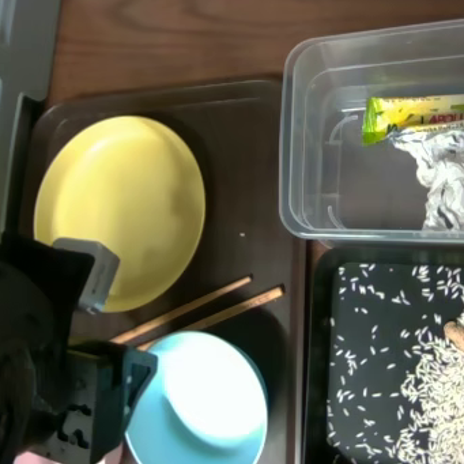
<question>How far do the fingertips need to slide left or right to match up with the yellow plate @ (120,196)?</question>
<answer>Around 12.4 cm to the left.</answer>
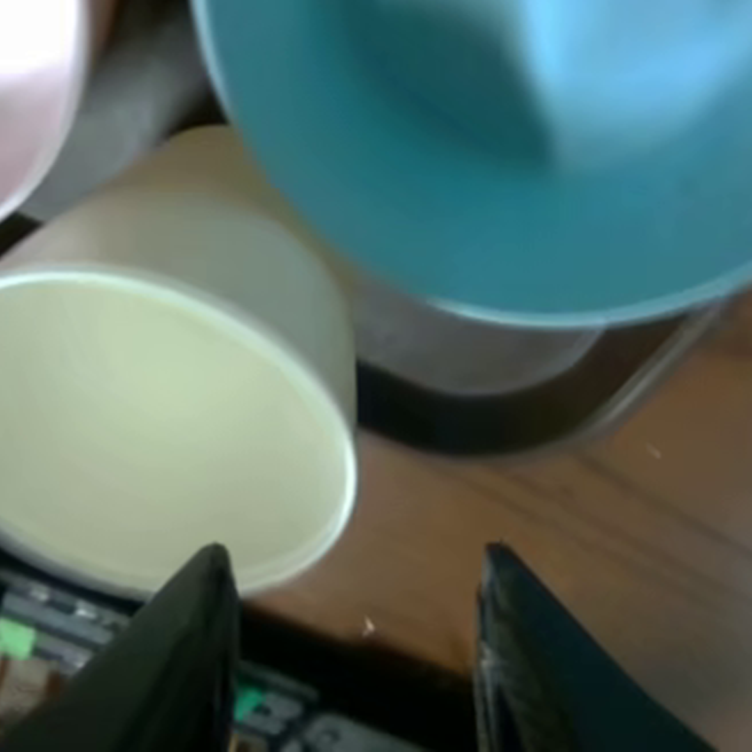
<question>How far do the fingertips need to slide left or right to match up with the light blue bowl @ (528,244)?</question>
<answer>Around 3.9 cm to the right.</answer>
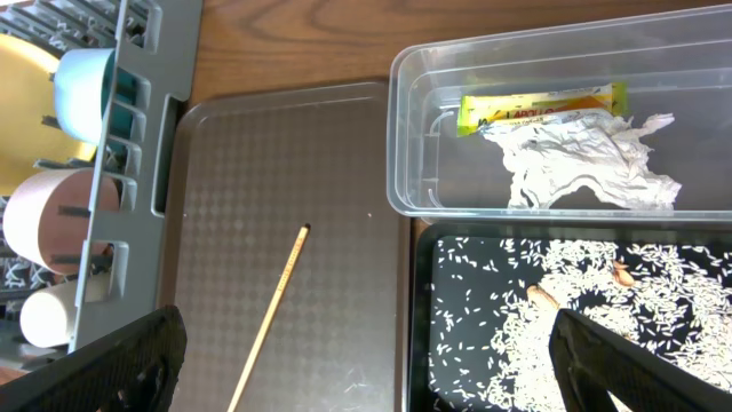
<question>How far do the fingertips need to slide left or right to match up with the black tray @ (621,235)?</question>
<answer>Around 21.6 cm to the right.</answer>
